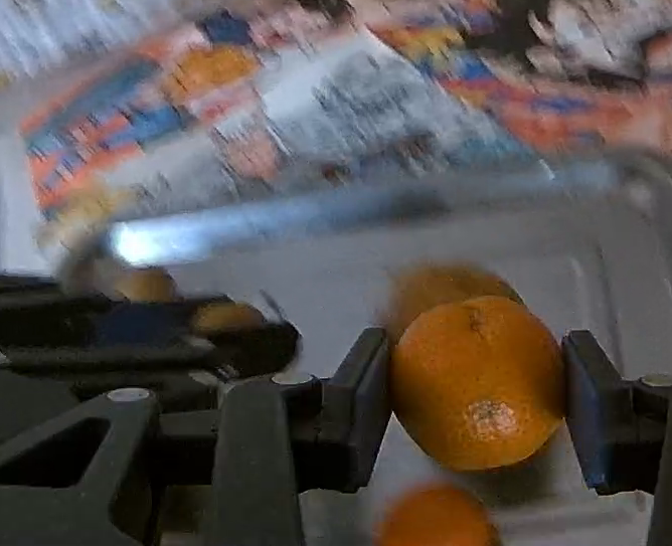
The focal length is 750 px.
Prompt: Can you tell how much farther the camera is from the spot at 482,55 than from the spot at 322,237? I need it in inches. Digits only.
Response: 3.5

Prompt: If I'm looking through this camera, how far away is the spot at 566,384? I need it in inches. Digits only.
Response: 4.7

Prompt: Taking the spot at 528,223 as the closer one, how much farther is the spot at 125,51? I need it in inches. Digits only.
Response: 11.0

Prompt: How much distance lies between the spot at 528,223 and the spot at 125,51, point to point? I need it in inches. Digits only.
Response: 16.2

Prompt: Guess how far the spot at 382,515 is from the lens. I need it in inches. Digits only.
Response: 9.6

